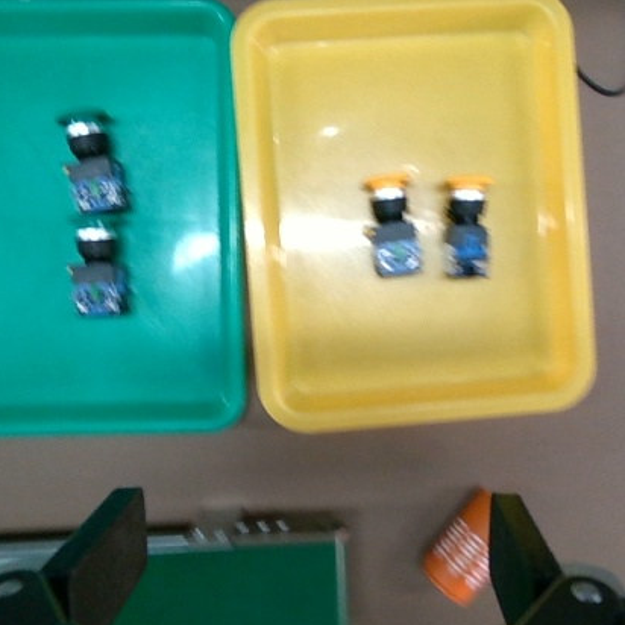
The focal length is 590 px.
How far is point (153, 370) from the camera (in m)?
0.477
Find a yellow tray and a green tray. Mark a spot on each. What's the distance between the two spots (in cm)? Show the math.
Yellow tray: pixel (437, 85), depth ≈ 48.1 cm
Green tray: pixel (9, 363), depth ≈ 47.3 cm
Gap across the image ≈ 41.5 cm
Depth gap = 48.1 − 47.3 = 0.8 cm
Distance = √(gap across the image² + depth gap²) = √(41.5² + 0.8²) = 41.5 cm
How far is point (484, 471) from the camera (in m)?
0.491
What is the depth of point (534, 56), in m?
0.480
